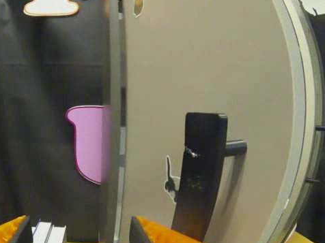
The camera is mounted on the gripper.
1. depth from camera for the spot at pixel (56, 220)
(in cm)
63.6 centimeters
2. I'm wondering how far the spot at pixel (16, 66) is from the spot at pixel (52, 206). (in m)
0.547 meters
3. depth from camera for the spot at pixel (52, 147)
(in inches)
23.8 inches
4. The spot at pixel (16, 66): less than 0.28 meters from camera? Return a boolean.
false
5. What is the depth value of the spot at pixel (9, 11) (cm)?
49.5 centimeters
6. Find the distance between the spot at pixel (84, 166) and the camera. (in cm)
64.5 centimeters
